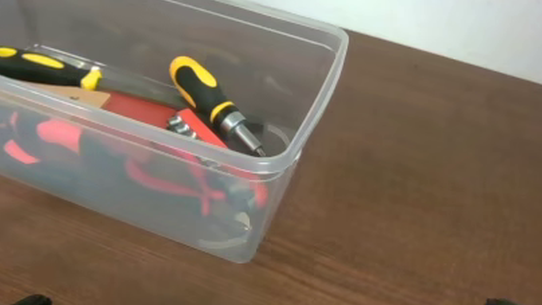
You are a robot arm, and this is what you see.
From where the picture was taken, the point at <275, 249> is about 294 mm away.
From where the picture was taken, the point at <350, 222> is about 324 mm away.
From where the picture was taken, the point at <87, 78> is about 386 mm away.
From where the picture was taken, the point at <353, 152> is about 390 mm away.
